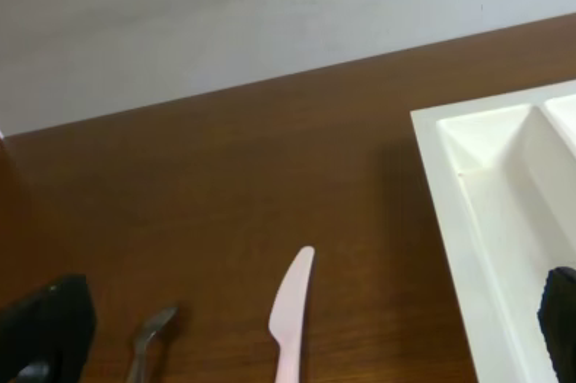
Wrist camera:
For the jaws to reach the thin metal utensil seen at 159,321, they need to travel 10.6cm left, 17.8cm down and 15.1cm forward.
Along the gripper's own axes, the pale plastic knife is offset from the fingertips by 2.2cm left, 16.4cm down and 13.5cm forward.
